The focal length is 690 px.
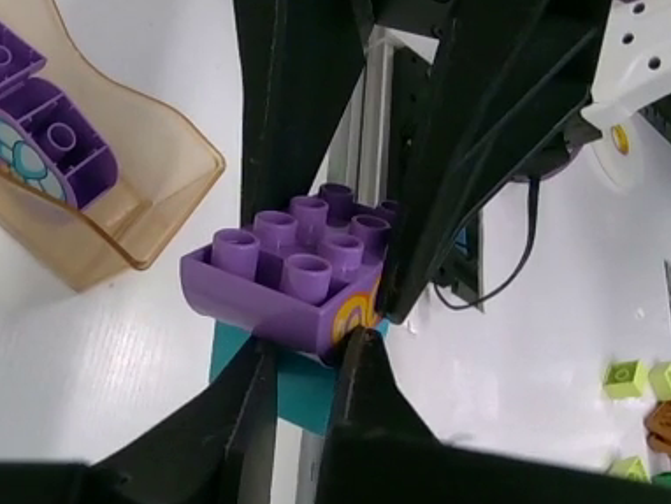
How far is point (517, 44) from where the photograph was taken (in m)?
0.129

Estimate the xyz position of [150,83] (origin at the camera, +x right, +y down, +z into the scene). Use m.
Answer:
(-0.109, -0.098, 0.403)

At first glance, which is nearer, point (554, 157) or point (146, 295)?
point (146, 295)

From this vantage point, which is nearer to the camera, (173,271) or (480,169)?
(480,169)

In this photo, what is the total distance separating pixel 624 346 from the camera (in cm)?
73.4

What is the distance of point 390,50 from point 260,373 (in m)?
0.490

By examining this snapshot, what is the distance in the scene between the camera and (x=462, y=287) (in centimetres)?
55.6

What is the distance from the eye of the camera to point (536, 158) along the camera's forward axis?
0.458 meters

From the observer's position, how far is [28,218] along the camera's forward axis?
0.323 m

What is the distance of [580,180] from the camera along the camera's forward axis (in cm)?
77.1

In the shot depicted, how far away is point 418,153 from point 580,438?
1.823 feet

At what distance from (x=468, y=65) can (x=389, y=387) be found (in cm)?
6.3

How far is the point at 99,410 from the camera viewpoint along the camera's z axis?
0.326 meters

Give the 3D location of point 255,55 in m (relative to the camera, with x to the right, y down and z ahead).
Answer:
(-0.017, -0.043, 0.151)

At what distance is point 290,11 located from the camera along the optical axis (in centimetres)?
14.7

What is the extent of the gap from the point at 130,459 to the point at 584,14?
0.131 meters

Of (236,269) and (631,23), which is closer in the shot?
(236,269)

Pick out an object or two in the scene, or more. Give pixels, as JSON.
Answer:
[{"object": "teal brick", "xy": [306, 392]}]
